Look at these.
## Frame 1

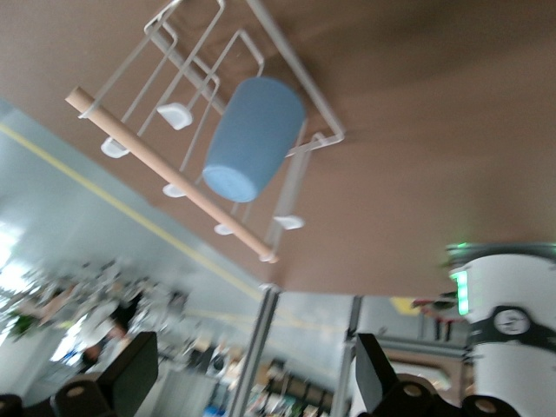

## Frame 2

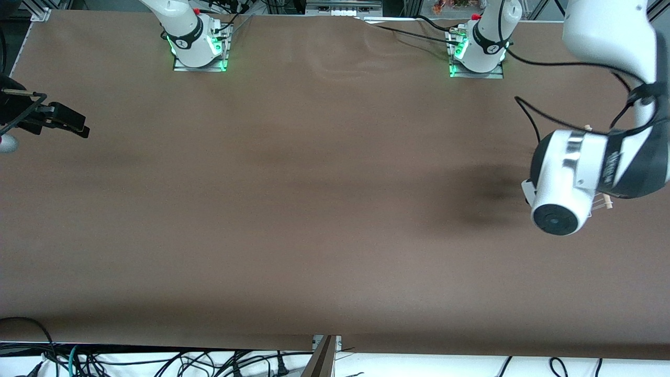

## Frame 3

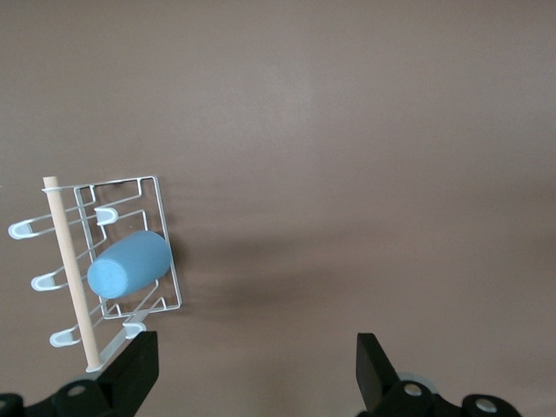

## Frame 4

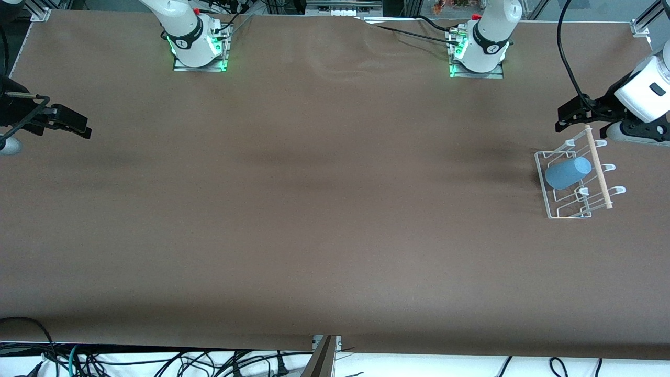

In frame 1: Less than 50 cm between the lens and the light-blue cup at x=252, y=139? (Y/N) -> Y
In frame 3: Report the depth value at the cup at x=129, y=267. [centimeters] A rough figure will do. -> 42 cm
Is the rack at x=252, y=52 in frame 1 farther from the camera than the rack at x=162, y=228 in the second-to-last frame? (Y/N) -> N
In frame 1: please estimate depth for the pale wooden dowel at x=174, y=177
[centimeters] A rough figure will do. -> 29 cm
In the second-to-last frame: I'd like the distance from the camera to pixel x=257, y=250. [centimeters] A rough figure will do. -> 57 cm
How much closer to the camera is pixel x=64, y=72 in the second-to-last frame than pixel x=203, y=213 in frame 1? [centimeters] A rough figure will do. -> 21 cm
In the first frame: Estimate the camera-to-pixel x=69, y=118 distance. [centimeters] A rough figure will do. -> 56 cm
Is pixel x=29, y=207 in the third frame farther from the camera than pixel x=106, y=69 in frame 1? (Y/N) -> Y
